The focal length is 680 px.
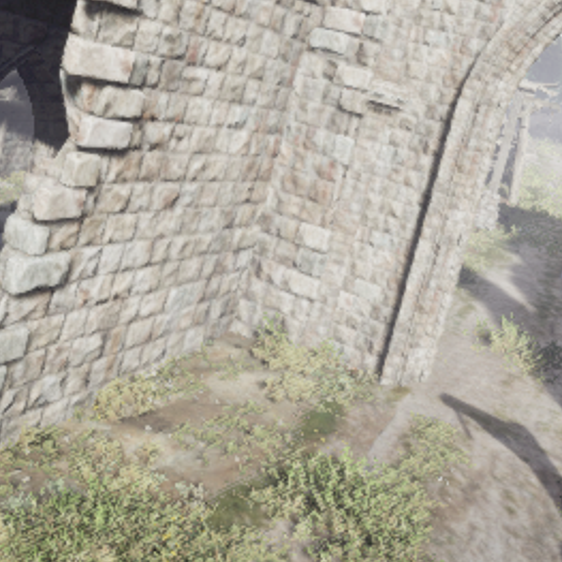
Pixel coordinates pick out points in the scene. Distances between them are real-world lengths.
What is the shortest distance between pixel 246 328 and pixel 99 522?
551 cm

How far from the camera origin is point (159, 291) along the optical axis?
10603 mm

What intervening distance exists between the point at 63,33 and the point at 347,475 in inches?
318

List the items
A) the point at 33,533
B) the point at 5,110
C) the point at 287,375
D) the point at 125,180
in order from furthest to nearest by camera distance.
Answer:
the point at 5,110, the point at 287,375, the point at 125,180, the point at 33,533

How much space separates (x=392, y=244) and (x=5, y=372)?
242 inches

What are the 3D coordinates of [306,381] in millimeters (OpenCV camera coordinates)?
(462, 1494, 11395)

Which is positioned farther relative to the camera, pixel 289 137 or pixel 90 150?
pixel 289 137

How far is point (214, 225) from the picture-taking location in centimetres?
1120

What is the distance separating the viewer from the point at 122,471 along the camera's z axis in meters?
9.20

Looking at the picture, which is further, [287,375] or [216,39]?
[287,375]

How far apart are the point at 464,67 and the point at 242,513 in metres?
7.28

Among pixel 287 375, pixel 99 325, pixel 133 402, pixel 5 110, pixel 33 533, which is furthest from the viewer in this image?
pixel 5 110

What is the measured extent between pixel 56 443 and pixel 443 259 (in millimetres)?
6172

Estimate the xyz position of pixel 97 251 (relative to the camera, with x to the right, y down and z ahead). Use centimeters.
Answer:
(-227, -45, 910)

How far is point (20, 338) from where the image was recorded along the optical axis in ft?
27.8

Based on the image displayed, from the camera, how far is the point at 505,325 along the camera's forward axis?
13620 millimetres

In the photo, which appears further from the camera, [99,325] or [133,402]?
[133,402]

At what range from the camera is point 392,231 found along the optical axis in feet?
38.5

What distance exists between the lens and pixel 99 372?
10149 mm

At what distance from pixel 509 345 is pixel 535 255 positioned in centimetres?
777

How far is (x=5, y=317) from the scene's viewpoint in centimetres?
828

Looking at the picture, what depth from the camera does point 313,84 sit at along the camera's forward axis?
455 inches

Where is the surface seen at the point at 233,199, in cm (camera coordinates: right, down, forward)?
(-74, -139, 1139)
